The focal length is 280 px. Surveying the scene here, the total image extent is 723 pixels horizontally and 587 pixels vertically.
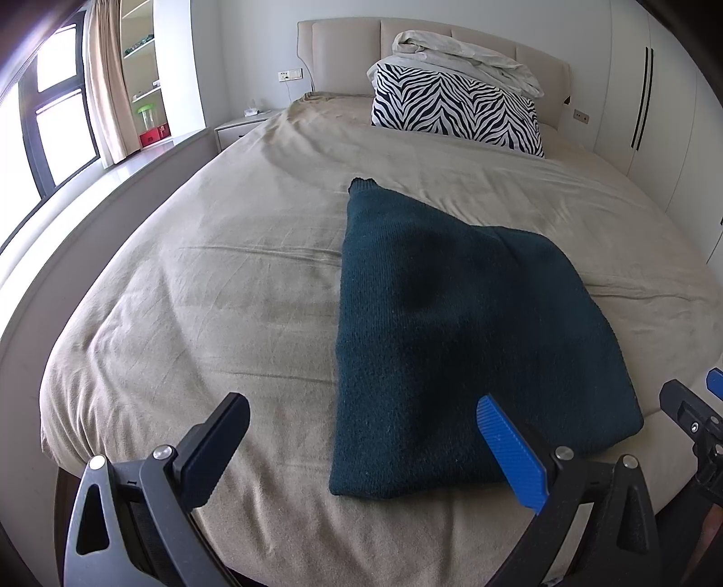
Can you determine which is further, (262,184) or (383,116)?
(383,116)

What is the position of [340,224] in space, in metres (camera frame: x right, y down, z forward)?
(-0.024, -0.099, 0.309)

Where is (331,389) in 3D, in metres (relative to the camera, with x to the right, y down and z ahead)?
(-0.020, 0.055, 0.186)

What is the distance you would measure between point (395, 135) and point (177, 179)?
4.218 feet

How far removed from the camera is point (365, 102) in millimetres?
1140

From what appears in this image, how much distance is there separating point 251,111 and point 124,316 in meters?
1.963

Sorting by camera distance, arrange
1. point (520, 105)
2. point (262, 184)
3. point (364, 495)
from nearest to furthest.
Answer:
point (364, 495) < point (262, 184) < point (520, 105)

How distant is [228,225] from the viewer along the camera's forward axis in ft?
1.030

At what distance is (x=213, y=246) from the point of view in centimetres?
28.6

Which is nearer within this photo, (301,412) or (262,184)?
(301,412)

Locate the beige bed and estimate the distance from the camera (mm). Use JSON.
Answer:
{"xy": [225, 294], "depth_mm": 239}

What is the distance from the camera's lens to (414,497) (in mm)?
136

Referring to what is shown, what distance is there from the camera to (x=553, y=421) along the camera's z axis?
149 millimetres

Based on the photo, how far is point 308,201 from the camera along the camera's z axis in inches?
13.66

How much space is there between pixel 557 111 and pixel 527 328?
2183 mm

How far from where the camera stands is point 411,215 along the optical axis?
26.0 cm

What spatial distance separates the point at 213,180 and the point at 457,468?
569 millimetres

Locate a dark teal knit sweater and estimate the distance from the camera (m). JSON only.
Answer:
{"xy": [452, 339], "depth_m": 0.185}

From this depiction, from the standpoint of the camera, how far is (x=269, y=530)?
0.393 feet
